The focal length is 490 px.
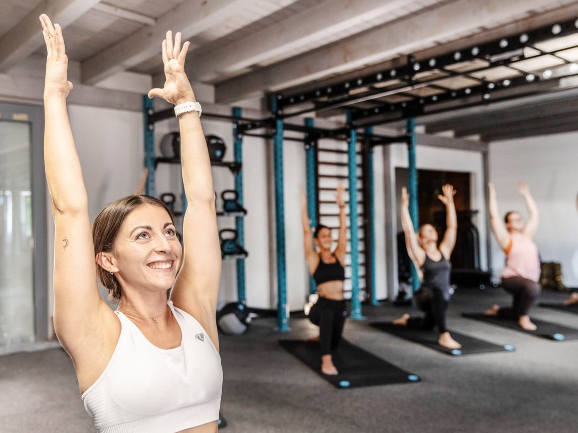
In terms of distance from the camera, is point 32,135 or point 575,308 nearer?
point 32,135

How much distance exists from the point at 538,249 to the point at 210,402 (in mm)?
9613

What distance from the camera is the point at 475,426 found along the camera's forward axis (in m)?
2.91

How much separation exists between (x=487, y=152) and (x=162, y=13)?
25.4ft

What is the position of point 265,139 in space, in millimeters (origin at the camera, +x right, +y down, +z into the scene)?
(-320, -1052, 6723)

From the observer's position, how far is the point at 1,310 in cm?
499

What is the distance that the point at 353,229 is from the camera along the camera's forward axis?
641 cm

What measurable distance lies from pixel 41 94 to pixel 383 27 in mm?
3522

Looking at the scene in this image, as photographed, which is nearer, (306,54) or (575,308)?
(306,54)

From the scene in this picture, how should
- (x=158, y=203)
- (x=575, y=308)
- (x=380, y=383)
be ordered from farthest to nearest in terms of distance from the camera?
(x=575, y=308)
(x=380, y=383)
(x=158, y=203)

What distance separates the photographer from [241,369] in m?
4.17

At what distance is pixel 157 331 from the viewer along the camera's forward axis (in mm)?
1055

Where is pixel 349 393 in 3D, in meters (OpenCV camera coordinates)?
(0.44, 1.28, 3.55)

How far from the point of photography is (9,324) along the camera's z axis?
5.03 meters

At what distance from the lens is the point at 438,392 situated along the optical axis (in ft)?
11.5

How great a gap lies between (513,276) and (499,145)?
4.99m

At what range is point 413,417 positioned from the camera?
306 cm

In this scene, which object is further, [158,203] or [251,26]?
[251,26]

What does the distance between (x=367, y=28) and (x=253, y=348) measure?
322 cm

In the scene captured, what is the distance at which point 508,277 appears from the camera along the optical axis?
5.65 metres

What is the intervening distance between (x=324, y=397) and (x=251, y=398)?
0.52 metres

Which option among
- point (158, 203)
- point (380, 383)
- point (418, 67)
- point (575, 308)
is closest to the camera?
point (158, 203)

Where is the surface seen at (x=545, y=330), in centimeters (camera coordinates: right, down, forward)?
(279, 125, 528)
